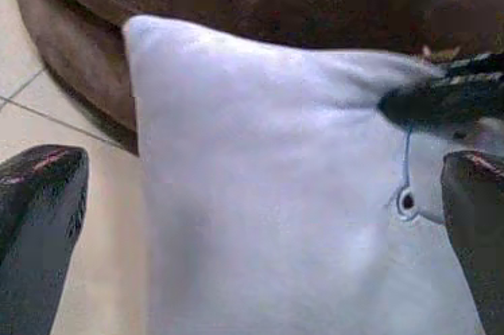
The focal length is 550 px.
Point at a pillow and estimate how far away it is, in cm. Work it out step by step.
Position in the image: (313, 312)
Opposite edges: (149, 237), (431, 220)
Apparent size = √((431 − 149)² + (237 − 220)²) = 283 px
Actual size ≈ 16.8 cm
Distance = focal length × actual size / apparent size = 550 × 16.8 / 283 = 32.7 cm
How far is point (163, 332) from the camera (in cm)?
33.2
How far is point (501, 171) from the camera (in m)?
0.088
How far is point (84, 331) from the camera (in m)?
0.490
